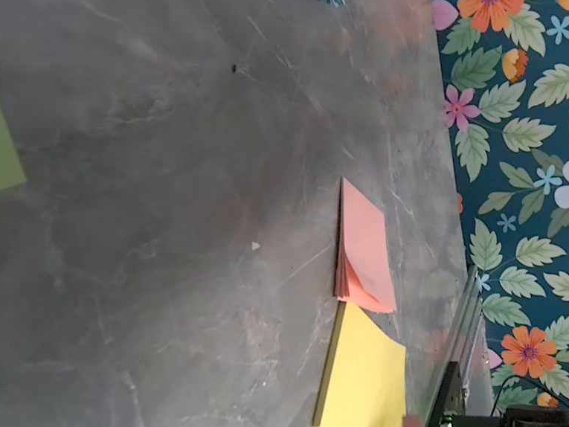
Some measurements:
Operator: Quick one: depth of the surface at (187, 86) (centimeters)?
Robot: ~21.7 centimeters
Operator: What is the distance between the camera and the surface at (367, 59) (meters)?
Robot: ~0.388 meters
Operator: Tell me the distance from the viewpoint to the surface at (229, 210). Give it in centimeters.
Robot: ~23.4 centimeters
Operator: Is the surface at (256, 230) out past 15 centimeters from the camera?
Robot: yep
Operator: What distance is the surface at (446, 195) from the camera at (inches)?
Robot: ~23.2 inches
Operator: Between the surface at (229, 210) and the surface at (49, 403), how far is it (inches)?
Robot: ~3.8 inches
